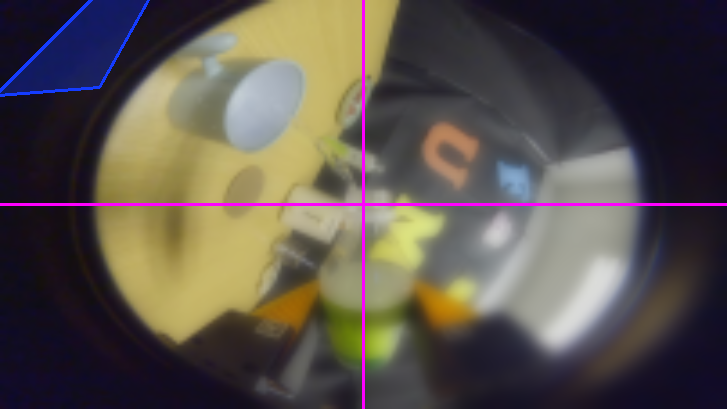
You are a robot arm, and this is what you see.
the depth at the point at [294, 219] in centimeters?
48.1 cm
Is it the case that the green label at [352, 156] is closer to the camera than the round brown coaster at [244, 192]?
nope
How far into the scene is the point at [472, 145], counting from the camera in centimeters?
78.7 cm
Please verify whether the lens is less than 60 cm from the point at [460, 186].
nope
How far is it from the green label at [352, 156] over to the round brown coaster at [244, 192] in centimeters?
30.7 cm
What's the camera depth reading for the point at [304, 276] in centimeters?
81.7 cm
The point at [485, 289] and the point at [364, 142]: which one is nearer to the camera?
the point at [364, 142]
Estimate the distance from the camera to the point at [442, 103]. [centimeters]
70.5 cm
